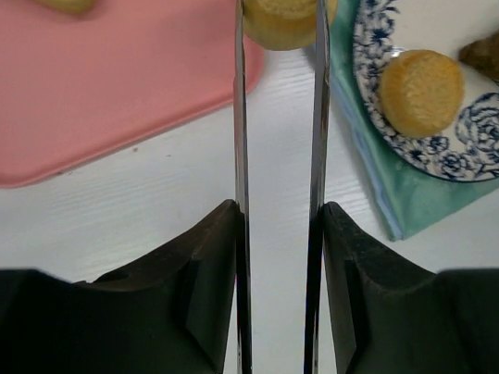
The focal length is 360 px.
[request] Which way, left or right, is the wrong direction to pan the camera to centre the pink tray at pixel <93, 85>?
(A) left (B) right
[reply] (B) right
[request] If you stood in front of the camera, facing it, which way, right or left, would you turn your head to look straight at the round golden-yellow bread roll at pixel <421, 82>?
(A) right (B) left
[reply] (B) left
